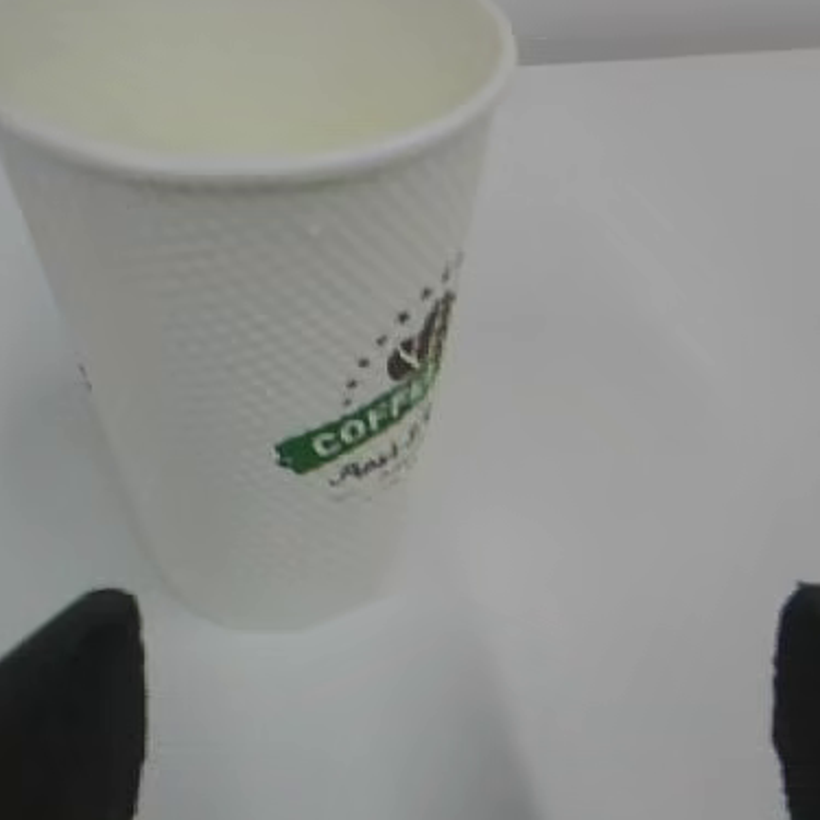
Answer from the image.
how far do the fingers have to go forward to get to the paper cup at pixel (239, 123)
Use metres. 0.123 metres.
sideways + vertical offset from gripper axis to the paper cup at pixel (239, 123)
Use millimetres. Left by 44 millimetres; up by 44 millimetres.
